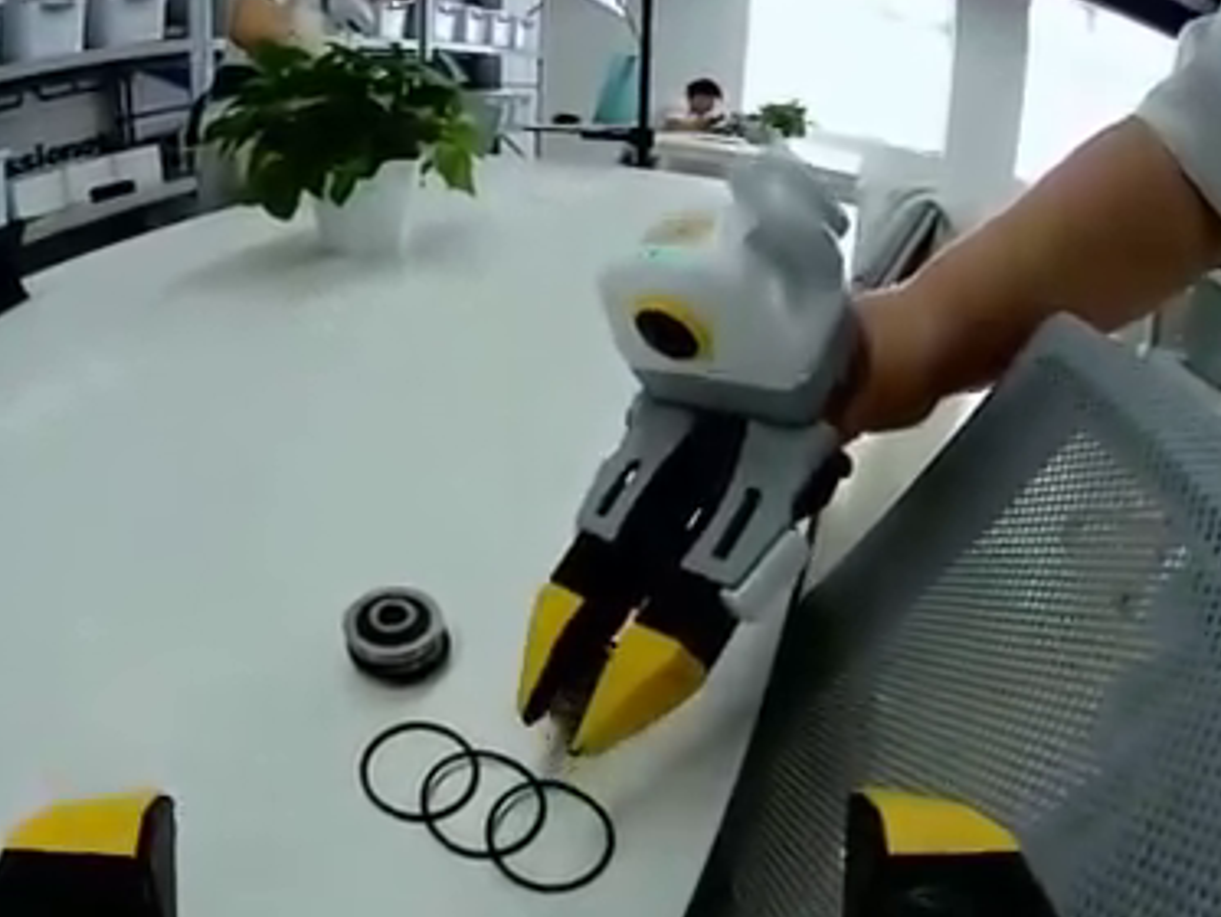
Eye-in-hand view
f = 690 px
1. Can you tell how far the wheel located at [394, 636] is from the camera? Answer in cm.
Around 27.1 cm.
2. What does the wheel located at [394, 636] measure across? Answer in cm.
Maybe 4.3 cm.
